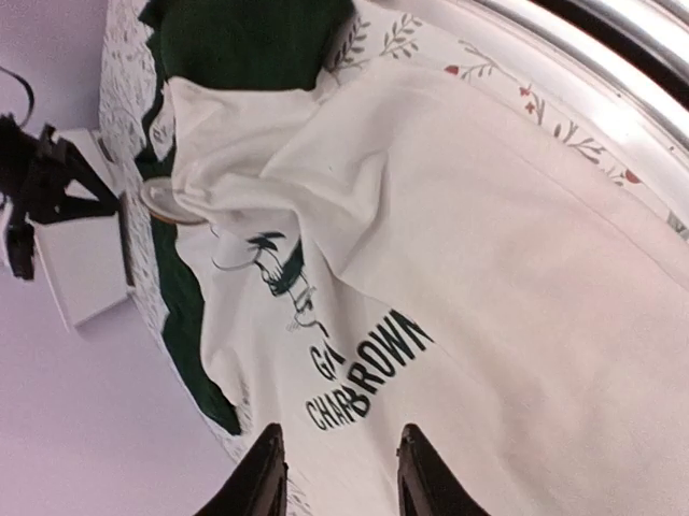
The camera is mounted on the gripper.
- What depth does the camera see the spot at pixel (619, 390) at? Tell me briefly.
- The spot at pixel (619, 390) sits 12.2 cm from the camera.
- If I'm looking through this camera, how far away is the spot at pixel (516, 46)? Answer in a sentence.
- From the look of it, the spot at pixel (516, 46) is 11.7 cm from the camera.
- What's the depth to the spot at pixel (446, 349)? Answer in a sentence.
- From the viewpoint of this photo, the spot at pixel (446, 349) is 18.3 cm away.
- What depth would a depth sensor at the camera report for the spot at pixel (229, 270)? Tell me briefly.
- The spot at pixel (229, 270) sits 32.0 cm from the camera.
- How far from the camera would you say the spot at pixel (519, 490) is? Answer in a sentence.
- The scene depth at the spot at pixel (519, 490) is 17.1 cm.
